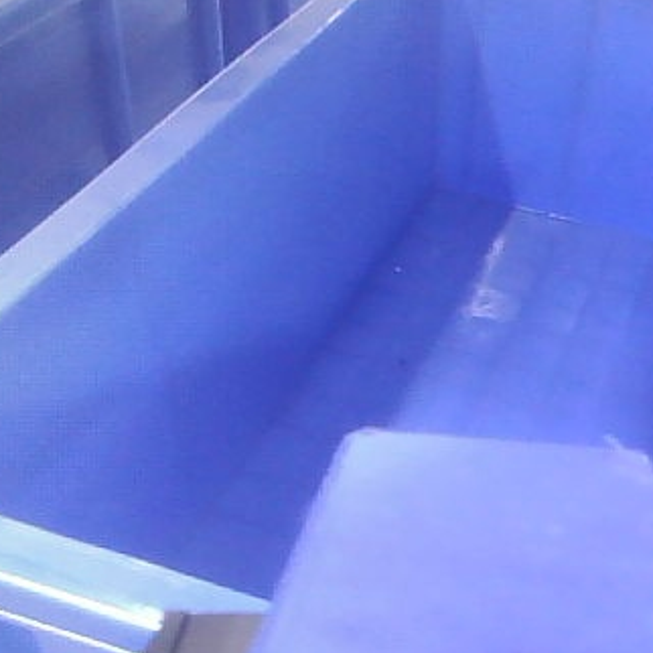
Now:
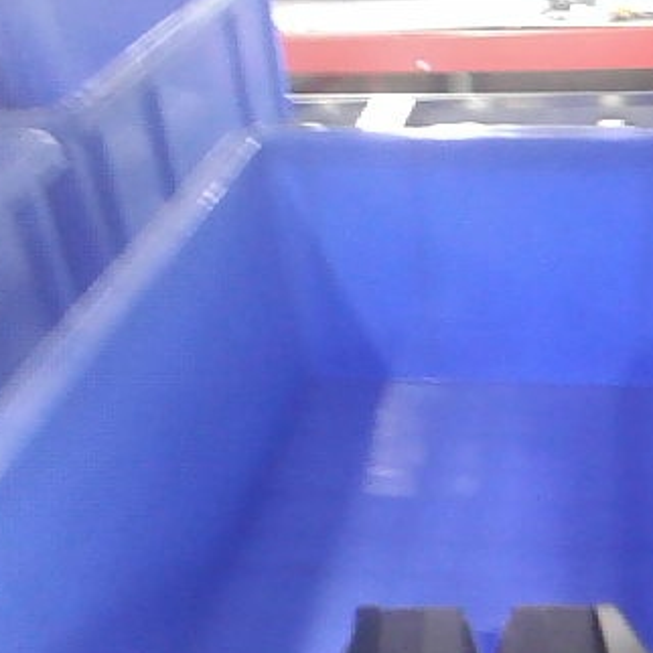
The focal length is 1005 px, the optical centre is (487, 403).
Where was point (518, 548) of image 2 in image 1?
[609, 395]
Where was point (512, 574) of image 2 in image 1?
[597, 418]
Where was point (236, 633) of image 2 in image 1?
[324, 408]
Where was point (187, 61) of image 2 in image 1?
out of view
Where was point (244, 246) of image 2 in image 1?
[406, 30]
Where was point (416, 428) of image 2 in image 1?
[532, 259]
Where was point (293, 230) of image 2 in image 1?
[455, 27]
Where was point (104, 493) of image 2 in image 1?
[234, 238]
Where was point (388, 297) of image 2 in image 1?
[534, 119]
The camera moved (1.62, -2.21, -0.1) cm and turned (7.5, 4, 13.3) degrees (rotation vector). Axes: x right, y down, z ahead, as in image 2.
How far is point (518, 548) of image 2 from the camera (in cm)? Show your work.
Same point in image 1: (609, 395)
Lens distortion: small
Corrected for the turn = (609, 395) rotated by (-7.5, -4, -13.3) degrees = (549, 506)
Disparity in y = 506 − 548 = -42 px
Pixels from centre = 506 − 403 = 103 px
Depth = (focal length × move down − pixels from centre × move ahead) / disparity = (1005 × (-2.21) − 103 × (-0.1)) / (-42) = (-2221.05 − (-10.3)) / (-42) = -2210.75 / (-42) = 52.6 cm
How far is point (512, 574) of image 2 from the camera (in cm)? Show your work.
Same point in image 1: (597, 418)
Lens distortion: small
Corrected for the turn = (597, 418) rotated by (-7.5, -4, -13.3) degrees = (543, 531)
Disparity in y = 531 − 574 = -43 px
Pixels from centre = 531 − 403 = 128 px
Depth = (focal length × move down − pixels from centre × move ahead) / disparity = (1005 × (-2.21) − 128 × (-0.1)) / (-43) = (-2221.05 − (-12.8)) / (-43) = -2208.25 / (-43) = 51.4 cm
